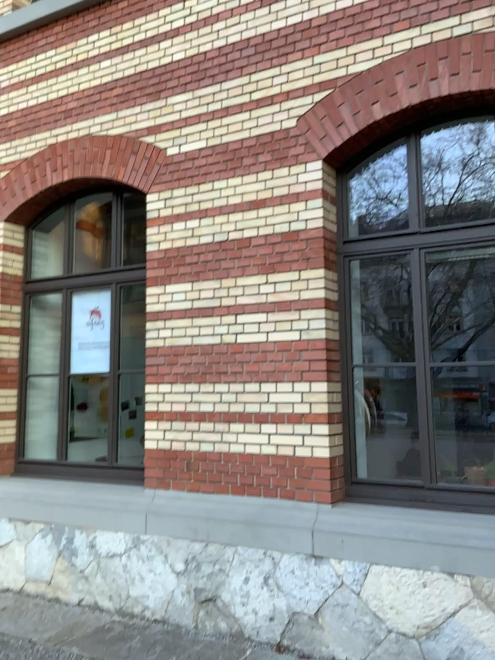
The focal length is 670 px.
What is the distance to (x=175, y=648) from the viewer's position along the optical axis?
4287 millimetres

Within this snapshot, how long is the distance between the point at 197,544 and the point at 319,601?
37.7 inches

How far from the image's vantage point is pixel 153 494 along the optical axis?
5.02m

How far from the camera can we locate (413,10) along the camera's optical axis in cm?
438

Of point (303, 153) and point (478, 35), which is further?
point (303, 153)

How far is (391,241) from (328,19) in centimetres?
171

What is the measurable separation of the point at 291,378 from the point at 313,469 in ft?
2.03

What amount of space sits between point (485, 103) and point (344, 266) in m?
1.38

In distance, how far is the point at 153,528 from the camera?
4965mm

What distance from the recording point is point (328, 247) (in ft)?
15.0

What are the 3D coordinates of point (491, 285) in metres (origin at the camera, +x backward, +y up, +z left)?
(-4.26, 0.29, -1.56)

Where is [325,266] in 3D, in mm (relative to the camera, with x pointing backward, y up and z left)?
(-4547, 435, -534)

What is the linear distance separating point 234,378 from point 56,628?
2.02 meters

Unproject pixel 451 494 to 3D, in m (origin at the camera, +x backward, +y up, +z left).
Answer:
(-4.28, -1.04, -1.28)

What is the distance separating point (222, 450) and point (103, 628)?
1.39 metres

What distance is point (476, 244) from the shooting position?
14.1ft

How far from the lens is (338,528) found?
4260mm

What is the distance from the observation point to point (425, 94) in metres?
4.31

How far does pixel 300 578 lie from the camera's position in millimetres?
4343
